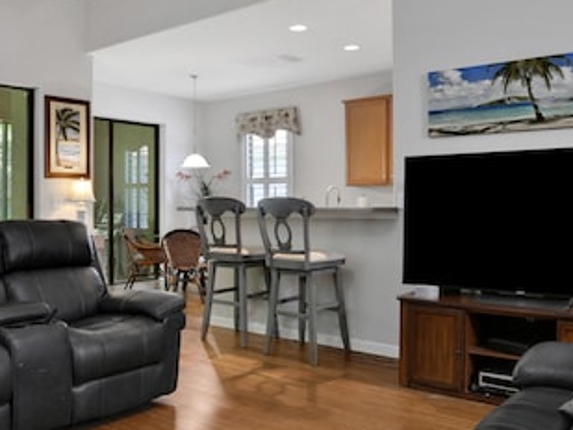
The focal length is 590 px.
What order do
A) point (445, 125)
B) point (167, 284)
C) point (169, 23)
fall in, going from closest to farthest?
point (445, 125)
point (169, 23)
point (167, 284)

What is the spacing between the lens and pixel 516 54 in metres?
3.61

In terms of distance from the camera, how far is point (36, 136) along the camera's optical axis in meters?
5.52

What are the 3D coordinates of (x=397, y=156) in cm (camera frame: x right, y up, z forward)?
(72, 39, 402)

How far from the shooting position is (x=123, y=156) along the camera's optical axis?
8097 millimetres

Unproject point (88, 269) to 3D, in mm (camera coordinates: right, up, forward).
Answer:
(-1263, -345, 3651)

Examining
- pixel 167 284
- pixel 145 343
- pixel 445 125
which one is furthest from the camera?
pixel 167 284

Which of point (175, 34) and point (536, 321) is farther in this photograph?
point (175, 34)

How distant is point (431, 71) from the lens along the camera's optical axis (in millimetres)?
3893

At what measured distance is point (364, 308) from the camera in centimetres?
465

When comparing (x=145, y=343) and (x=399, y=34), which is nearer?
(x=145, y=343)

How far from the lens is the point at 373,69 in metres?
7.20

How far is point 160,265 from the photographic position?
7.72 m

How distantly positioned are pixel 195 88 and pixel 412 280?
4918mm

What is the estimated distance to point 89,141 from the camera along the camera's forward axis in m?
5.95

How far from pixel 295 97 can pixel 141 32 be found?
10.3 feet

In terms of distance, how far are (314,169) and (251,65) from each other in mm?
1889

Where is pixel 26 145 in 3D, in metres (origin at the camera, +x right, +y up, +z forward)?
(-2.53, 0.68, 5.54)

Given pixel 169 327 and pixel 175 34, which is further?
pixel 175 34

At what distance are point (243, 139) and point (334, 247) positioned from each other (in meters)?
4.22

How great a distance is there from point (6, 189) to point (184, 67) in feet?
7.81

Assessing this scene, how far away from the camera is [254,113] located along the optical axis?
8432mm

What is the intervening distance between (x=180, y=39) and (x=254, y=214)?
1.86 meters
